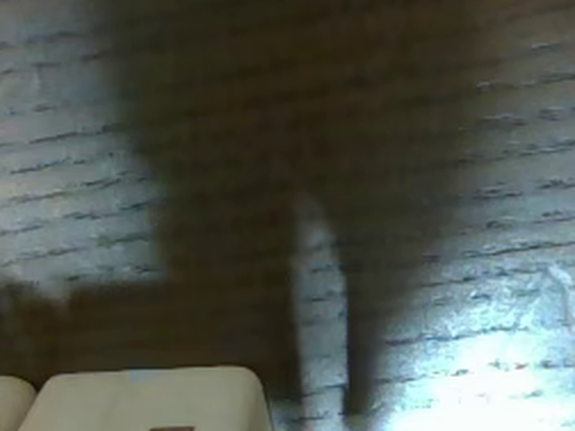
Depth to the point at (x=345, y=58), please.
[A] 7.5 centimetres
[B] 3.9 centimetres
A
the depth at the point at (x=519, y=42)?
[A] 3.4 centimetres
[B] 15.8 centimetres
[C] 7.3 centimetres
C
Find the distance between the point at (x=176, y=28) and the camera.
[A] 5.1 centimetres
[B] 7.6 centimetres
[C] 3.5 centimetres
B
How far is the point at (x=122, y=192) from where the picture was taken?
[A] 8.6 centimetres
[B] 17.2 centimetres
A
How far is the point at (x=370, y=279) located from the point at (x=519, y=42)?
[A] 4.9 centimetres
[B] 3.2 centimetres
B
